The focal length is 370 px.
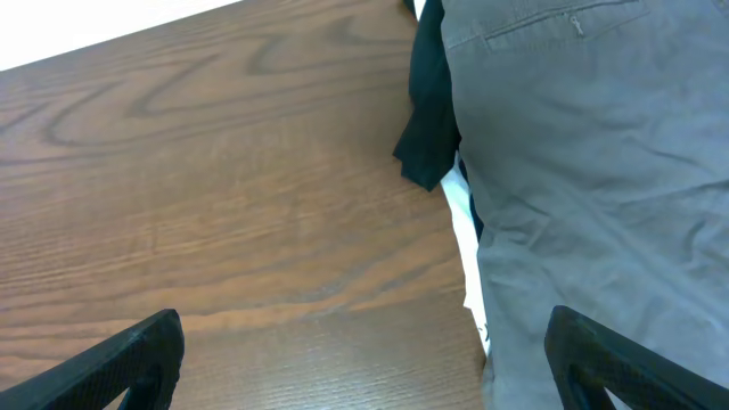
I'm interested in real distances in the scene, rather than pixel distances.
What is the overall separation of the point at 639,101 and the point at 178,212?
0.39m

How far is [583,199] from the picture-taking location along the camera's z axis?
25.7cm

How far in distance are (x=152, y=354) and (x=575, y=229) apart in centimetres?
26.0

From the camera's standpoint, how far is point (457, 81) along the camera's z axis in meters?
0.28

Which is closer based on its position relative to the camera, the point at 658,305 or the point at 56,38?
the point at 658,305

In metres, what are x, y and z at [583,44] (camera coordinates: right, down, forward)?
(0.164, -0.117, 0.270)

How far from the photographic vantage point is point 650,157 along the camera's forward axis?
0.25m

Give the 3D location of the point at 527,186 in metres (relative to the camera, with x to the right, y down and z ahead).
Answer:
(0.119, -0.012, 0.262)

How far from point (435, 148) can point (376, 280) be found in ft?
0.39

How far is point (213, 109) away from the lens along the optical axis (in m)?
0.38

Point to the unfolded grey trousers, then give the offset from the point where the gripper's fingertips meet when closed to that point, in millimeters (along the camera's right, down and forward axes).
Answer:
[592,171], offset (164, -57, 164)

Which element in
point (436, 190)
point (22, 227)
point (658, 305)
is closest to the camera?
point (658, 305)

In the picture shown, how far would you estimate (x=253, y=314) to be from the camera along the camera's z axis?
312 millimetres

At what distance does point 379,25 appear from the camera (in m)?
0.37

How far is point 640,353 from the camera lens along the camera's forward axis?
6.8 centimetres

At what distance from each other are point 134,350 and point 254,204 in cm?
27.1

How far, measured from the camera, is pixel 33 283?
0.35 meters

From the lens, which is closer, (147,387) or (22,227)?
(147,387)
